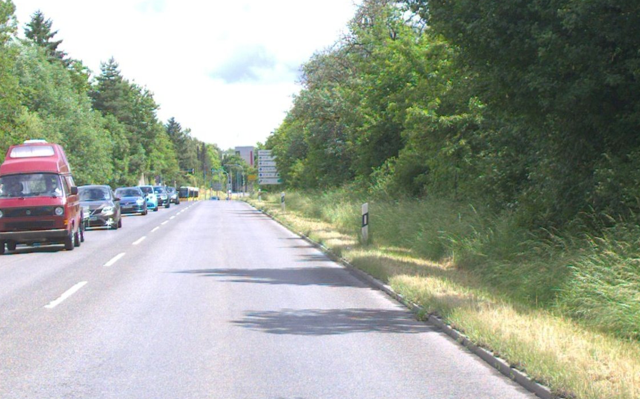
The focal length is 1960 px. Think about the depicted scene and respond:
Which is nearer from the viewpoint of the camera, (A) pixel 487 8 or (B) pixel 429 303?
(B) pixel 429 303

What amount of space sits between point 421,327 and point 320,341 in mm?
2058

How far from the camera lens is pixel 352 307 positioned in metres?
23.9

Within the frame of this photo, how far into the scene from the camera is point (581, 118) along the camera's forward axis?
105 ft

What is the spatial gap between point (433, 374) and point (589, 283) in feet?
26.1

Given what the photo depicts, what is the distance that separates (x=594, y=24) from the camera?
28.2 metres

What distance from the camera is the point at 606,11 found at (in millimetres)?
28355

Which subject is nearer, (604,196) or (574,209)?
(604,196)

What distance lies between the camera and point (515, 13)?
3003 centimetres

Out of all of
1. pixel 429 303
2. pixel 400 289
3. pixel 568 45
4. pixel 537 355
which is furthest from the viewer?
pixel 568 45

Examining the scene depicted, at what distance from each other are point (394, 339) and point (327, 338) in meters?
0.65

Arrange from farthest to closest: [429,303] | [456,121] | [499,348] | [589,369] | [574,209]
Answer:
1. [456,121]
2. [574,209]
3. [429,303]
4. [499,348]
5. [589,369]

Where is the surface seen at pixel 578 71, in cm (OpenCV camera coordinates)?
(387, -191, 2962)

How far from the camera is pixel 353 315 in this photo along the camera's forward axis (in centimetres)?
2238

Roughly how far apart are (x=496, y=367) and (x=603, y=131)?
15.6 meters

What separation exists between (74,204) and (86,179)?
3.42ft

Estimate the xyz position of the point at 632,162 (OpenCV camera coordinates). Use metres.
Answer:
(4.64, -0.55, 29.36)

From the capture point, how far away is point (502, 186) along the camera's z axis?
46.4 meters

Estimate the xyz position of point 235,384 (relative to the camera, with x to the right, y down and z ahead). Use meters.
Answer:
(-0.63, 1.37, 14.64)

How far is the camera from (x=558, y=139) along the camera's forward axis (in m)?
39.2

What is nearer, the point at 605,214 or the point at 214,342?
the point at 214,342

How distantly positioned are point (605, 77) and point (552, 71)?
2.77 ft

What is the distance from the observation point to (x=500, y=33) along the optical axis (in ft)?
99.6
